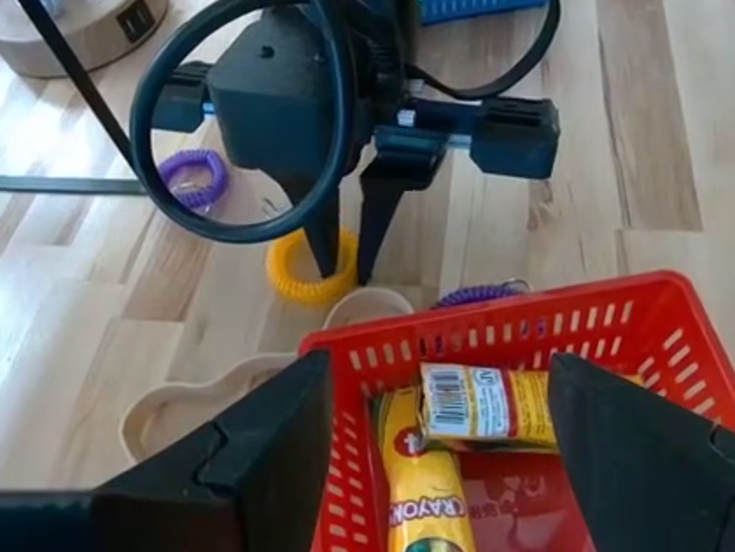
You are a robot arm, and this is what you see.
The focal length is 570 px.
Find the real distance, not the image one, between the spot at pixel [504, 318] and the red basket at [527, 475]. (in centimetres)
roughly 6.8 centimetres
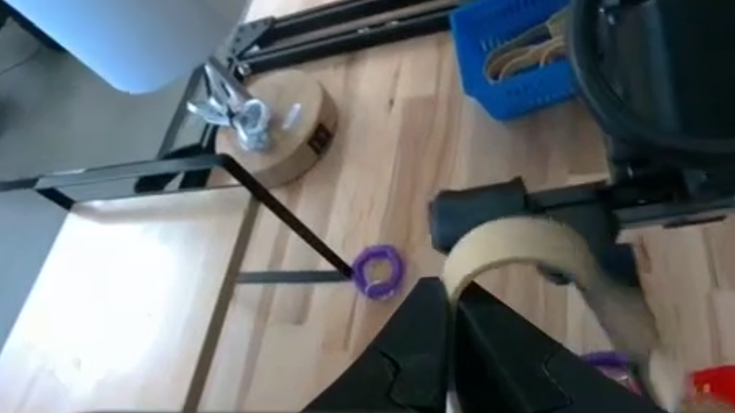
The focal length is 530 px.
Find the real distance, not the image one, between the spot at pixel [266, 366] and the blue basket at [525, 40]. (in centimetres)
roughly 38.5 centimetres
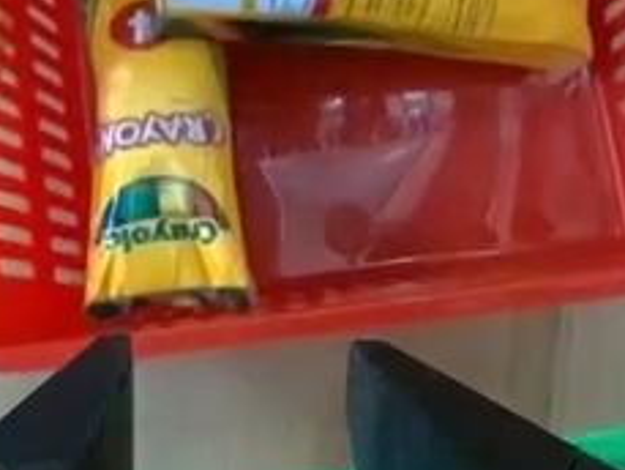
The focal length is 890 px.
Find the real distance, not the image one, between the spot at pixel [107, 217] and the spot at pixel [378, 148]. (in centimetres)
roughly 7.2 centimetres
